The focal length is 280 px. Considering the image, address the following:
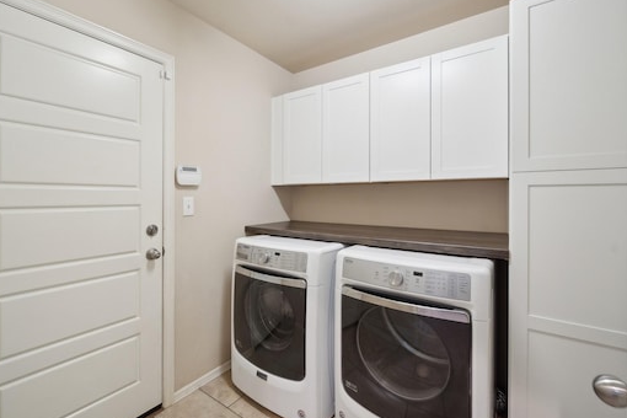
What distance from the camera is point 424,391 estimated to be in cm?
126

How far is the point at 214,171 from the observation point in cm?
191

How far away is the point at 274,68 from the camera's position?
95.3 inches

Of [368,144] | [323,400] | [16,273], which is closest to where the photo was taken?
[16,273]

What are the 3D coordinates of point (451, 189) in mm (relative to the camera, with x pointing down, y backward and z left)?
(-140, -1986, -946)

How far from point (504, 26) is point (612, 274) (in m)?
1.53

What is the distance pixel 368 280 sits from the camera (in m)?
1.34

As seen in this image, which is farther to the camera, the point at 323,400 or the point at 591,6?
the point at 323,400

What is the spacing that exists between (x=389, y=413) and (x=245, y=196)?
1.59 meters

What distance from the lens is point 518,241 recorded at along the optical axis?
4.26 ft

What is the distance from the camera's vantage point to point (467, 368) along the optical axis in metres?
1.17

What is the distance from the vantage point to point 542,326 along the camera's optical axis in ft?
4.17

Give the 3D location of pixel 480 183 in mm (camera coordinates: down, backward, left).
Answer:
(-173, -1886, -1079)

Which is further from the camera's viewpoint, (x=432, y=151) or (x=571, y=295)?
(x=432, y=151)

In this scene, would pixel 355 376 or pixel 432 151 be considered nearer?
pixel 355 376

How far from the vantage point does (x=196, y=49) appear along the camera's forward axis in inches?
69.0

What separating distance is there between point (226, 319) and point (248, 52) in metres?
2.04

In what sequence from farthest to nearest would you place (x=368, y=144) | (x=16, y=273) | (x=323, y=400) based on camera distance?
1. (x=368, y=144)
2. (x=323, y=400)
3. (x=16, y=273)

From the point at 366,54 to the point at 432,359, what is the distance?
2.15 m

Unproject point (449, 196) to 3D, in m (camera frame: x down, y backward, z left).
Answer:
(-0.10, -2.00, -0.93)

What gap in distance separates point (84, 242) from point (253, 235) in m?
1.05

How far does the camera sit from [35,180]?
3.70 feet

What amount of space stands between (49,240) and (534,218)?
2.12m
